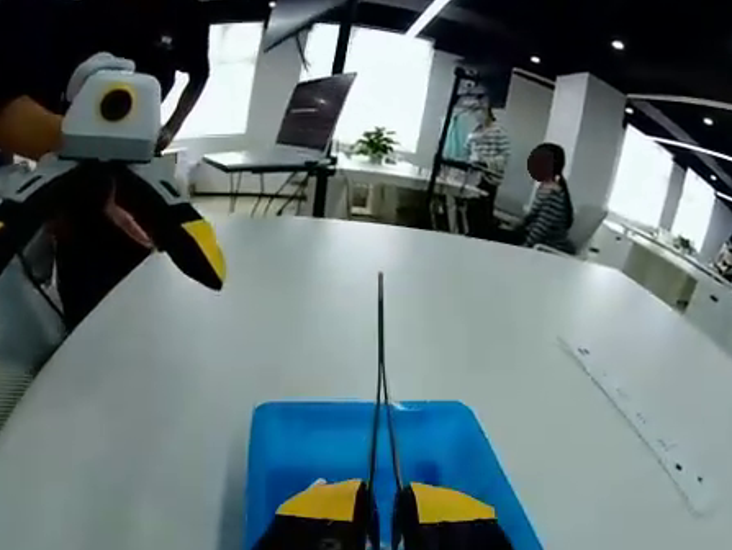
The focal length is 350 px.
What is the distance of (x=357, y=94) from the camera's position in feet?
13.029

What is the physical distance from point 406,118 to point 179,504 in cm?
456.1

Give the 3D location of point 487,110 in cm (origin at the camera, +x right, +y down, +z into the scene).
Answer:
(64.6, -94.2, 169.6)

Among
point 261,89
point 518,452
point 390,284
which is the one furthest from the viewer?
point 261,89

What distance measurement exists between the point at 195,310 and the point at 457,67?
79.42 inches

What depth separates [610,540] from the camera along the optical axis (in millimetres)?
132

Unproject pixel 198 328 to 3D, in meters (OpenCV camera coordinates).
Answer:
(-0.165, 0.047, 0.310)

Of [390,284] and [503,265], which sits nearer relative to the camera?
[390,284]

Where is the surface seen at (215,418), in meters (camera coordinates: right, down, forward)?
(-0.108, 0.096, 0.211)

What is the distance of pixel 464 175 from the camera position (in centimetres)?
213.5

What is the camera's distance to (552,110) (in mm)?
3753

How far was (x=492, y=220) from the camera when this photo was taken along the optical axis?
8.138 ft

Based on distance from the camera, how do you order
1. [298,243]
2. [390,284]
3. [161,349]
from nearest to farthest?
[161,349] → [390,284] → [298,243]

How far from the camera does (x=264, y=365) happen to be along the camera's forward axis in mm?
274

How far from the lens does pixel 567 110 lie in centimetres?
346.5

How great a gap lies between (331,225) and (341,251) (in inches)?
6.92

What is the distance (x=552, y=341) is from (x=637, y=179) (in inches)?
214.88

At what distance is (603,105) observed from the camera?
3.157 m

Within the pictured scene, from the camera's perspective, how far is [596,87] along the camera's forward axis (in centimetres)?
307.4

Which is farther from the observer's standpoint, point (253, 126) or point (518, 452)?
point (253, 126)

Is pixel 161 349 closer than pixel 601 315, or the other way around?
pixel 161 349

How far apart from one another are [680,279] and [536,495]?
3.203m

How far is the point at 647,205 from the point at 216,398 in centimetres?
603.2
